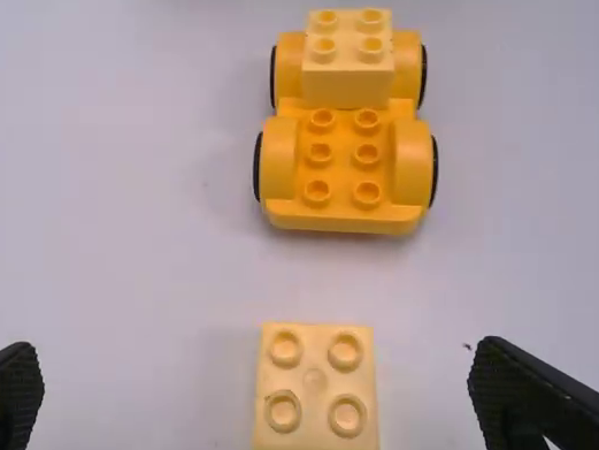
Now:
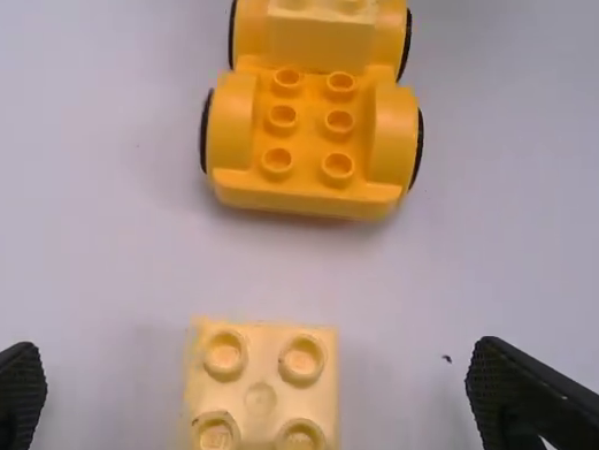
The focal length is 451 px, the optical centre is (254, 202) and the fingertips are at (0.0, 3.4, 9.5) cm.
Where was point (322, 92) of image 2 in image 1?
[352, 128]
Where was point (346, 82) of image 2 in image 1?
[372, 118]
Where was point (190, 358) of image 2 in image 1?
[259, 351]
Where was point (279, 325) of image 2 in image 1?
[327, 324]
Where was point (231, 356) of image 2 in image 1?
[291, 348]
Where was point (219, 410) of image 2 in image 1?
[284, 389]
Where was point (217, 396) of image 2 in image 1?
[282, 379]
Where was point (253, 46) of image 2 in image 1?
[292, 90]
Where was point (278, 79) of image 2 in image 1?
[314, 120]
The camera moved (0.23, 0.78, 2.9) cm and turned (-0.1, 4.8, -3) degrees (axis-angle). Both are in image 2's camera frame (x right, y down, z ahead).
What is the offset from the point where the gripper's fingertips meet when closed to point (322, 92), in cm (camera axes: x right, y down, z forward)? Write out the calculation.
Same point in image 1: (352, 128)
Lens distortion: small
Without the rotation = (352, 128) rotated by (0.1, -4.8, 3) degrees = (317, 132)
Shift in y = 132 - 92 = 40 px
Pixels from centre = 132 - 202 = -70 px
Depth = (focal length · move down - pixels from centre · move ahead) / shift = (451 · 0.78 - (-70) · 2.9) / 40 = (351.78 - (-203)) / 40 = 554.78 / 40 = 13.9 cm
Right of the camera = (x - centre x) · depth / focal length = (322 - 254) · 13.9 / 451 = 2.1 cm
Down from the camera = (y - centre y) · depth / focal length = (92 - 202) · 13.9 / 451 = -3.4 cm
Offset = (right, down, depth) - fingertips = (2.1, -3.4, 13.9) - (0.0, 3.4, 9.5) = (2.1, -6.8, 4.4) cm
Would closing now pinch that exact spot? no
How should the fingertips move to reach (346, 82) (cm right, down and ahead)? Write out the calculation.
Same point in image 1: (372, 118)
Lens distortion: small
Without the rotation = (372, 118) rotated by (0.1, -4.8, 3) degrees = (337, 124)
Shift in y = 124 - 82 = 42 px
Pixels from centre = 124 - 202 = -78 px
Depth = (focal length · move down - pixels from centre · move ahead) / shift = (451 · 0.78 - (-78) · 2.9) / 42 = (351.78 - (-226.2)) / 42 = 577.98 / 42 = 13.8 cm
Right of the camera = (x - centre x) · depth / focal length = (346 - 254) · 13.8 / 451 = 2.8 cm
Down from the camera = (y - centre y) · depth / focal length = (82 - 202) · 13.8 / 451 = -3.7 cm
Offset = (right, down, depth) - fingertips = (2.8, -3.7, 13.8) - (0.0, 3.4, 9.5) = (2.8, -7.1, 4.3) cm
Would closing now pinch that exact spot? no
